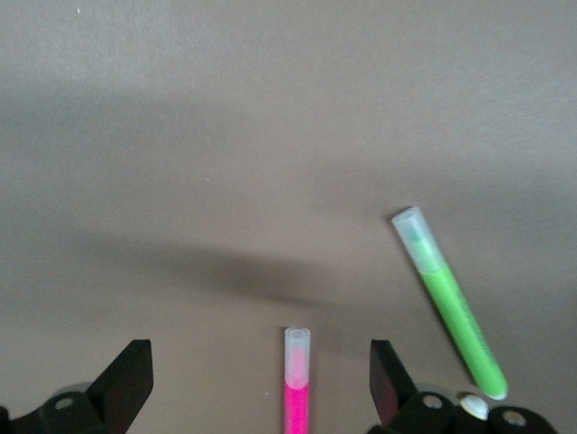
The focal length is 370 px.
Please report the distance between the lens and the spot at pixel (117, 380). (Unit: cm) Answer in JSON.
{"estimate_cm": 11.8}
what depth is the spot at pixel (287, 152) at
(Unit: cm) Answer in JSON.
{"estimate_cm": 20.2}
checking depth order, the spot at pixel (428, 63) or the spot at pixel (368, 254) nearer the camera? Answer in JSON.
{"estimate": "spot at pixel (428, 63)"}
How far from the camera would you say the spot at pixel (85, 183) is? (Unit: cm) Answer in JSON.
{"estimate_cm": 21.3}
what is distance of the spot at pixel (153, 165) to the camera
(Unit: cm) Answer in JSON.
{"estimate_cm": 20.9}
